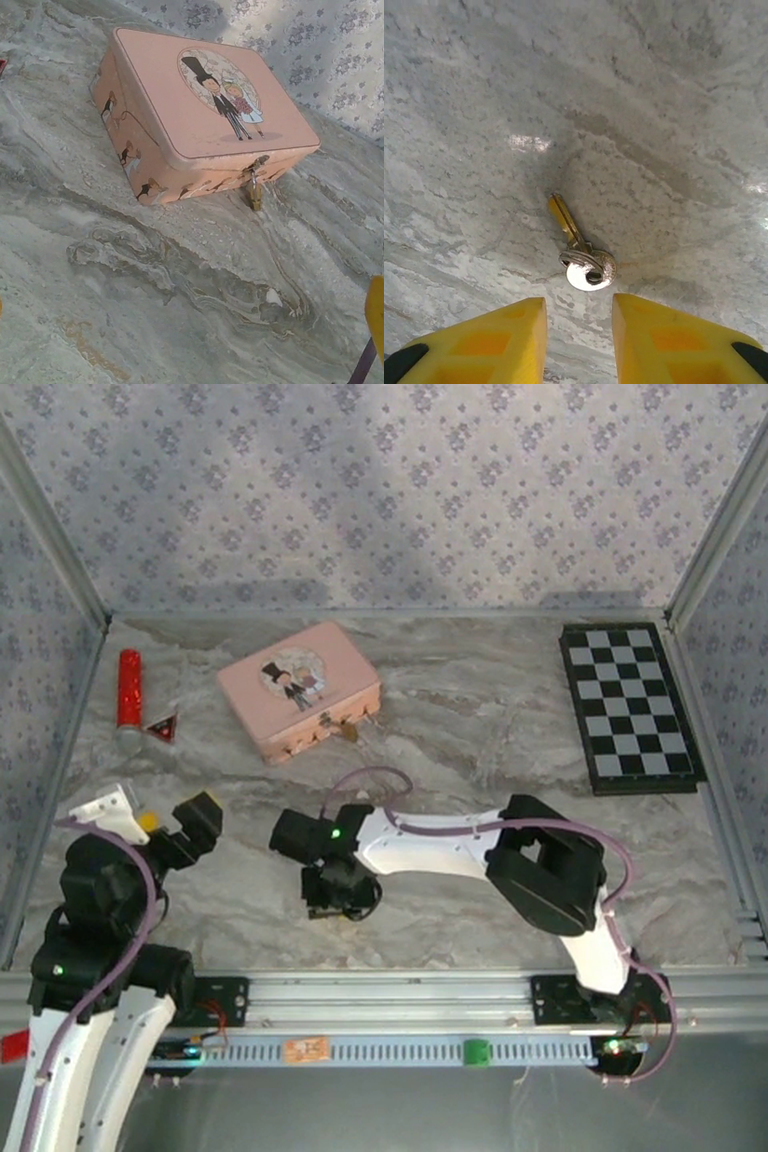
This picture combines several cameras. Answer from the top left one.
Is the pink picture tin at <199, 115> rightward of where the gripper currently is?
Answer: Yes
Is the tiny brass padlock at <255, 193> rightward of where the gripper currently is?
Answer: Yes
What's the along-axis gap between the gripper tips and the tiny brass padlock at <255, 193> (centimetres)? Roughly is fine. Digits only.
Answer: 31
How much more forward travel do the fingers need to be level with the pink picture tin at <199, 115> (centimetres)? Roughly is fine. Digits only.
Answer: 29
